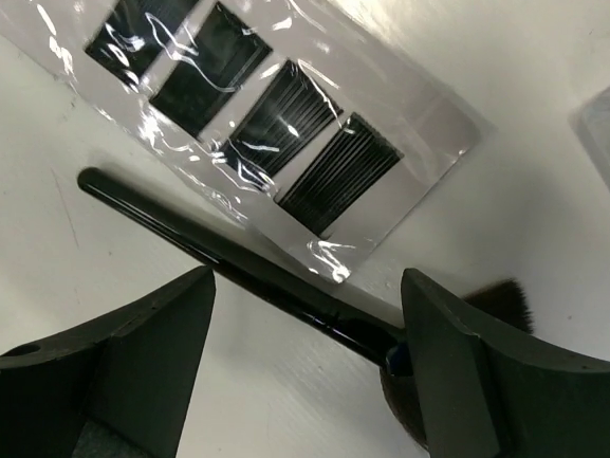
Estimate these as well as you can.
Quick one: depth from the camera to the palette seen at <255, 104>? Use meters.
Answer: 0.145 m
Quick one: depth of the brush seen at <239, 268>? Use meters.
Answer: 0.163 m
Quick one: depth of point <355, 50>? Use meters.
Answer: 0.132 m
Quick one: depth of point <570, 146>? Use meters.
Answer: 0.129 m
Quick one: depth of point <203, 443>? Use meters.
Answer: 0.209 m
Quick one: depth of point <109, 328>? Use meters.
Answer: 0.090 m
